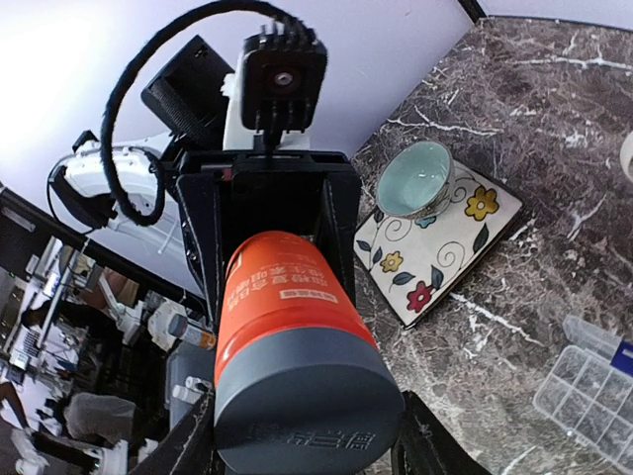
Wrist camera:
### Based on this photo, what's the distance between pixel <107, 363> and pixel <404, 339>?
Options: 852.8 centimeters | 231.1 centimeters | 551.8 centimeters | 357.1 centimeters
357.1 centimeters

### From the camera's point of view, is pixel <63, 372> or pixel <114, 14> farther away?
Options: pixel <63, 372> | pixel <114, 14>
pixel <63, 372>

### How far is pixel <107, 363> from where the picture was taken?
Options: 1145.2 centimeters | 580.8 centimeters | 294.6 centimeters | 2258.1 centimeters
294.6 centimeters

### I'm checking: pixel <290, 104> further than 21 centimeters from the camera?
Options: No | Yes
No

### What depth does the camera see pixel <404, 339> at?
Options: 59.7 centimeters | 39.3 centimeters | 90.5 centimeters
39.3 centimeters

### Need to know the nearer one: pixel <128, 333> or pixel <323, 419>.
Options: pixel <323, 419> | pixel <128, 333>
pixel <323, 419>

